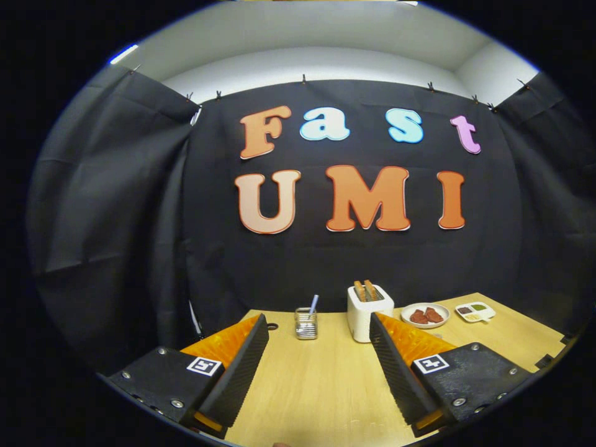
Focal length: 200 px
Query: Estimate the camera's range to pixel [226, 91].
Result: around 107.0 cm
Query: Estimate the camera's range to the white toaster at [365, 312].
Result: around 51.6 cm
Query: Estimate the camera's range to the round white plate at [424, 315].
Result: around 58.9 cm
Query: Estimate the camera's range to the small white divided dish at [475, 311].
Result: around 50.0 cm
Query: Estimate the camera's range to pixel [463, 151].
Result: around 74.4 cm
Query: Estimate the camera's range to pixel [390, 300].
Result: around 52.5 cm
